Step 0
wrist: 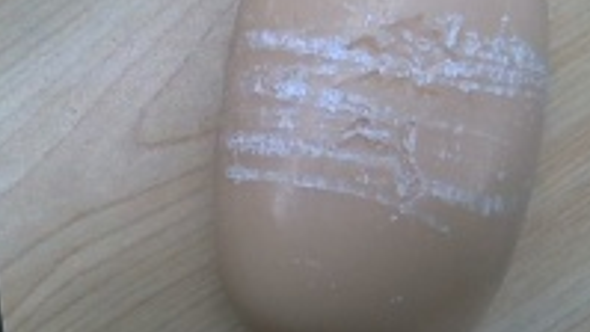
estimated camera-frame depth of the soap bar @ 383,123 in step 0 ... 0.110 m.
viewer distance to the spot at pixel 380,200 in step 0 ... 0.109 m.
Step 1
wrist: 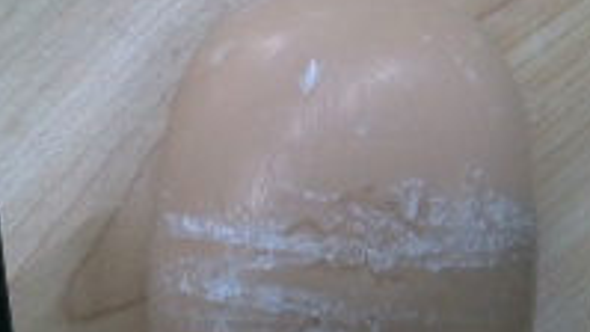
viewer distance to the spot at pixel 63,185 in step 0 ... 0.132 m.
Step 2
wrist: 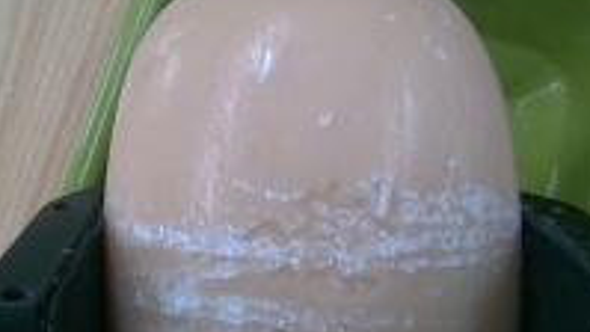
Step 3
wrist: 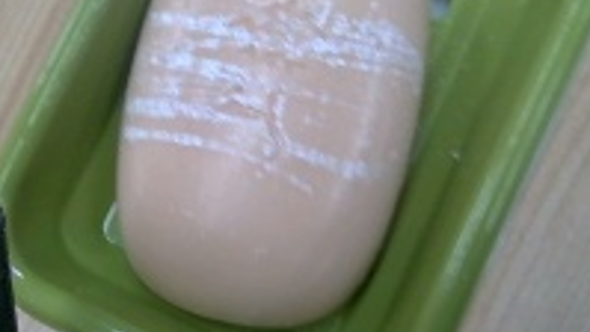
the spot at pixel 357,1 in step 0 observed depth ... 0.112 m.
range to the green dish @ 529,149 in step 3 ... 0.122 m.
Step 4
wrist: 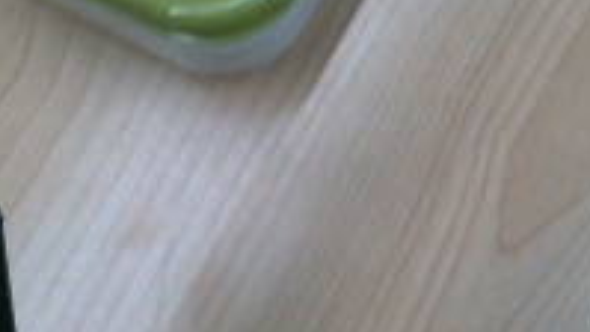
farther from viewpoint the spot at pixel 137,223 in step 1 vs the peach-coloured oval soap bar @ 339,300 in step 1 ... The spot at pixel 137,223 in step 1.
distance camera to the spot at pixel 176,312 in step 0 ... 0.132 m.
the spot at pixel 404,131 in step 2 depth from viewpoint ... 0.073 m.
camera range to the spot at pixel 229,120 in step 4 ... 0.159 m.
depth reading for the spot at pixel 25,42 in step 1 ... 0.113 m.
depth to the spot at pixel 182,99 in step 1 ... 0.095 m.
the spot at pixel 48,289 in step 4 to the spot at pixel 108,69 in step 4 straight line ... 0.057 m.
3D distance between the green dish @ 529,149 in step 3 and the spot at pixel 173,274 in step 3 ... 0.070 m.
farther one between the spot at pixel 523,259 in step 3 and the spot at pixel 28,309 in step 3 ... The spot at pixel 523,259 in step 3.
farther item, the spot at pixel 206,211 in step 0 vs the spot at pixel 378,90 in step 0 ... The spot at pixel 206,211 in step 0.
